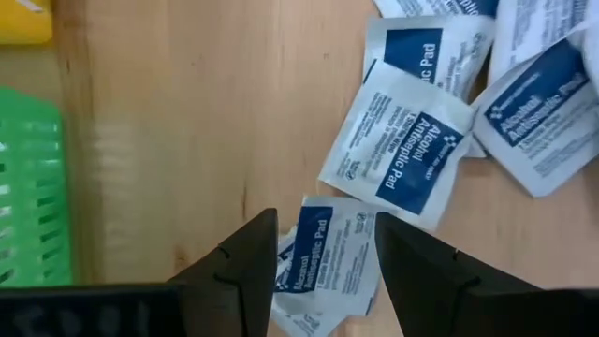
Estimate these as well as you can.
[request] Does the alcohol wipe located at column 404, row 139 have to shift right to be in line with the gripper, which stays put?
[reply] no
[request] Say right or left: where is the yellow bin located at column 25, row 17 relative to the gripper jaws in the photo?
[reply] left
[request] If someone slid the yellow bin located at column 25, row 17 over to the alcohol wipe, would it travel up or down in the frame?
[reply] down
